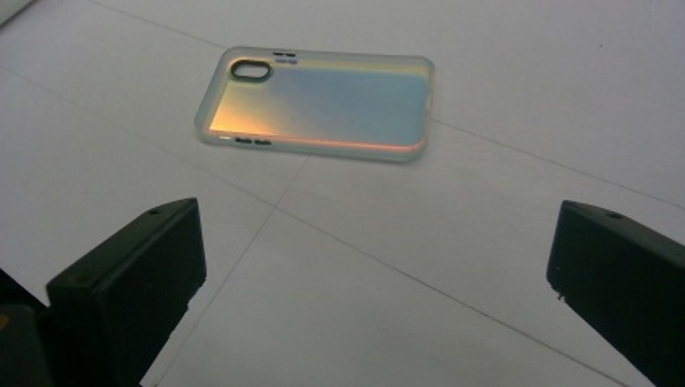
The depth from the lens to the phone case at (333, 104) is 230 mm.
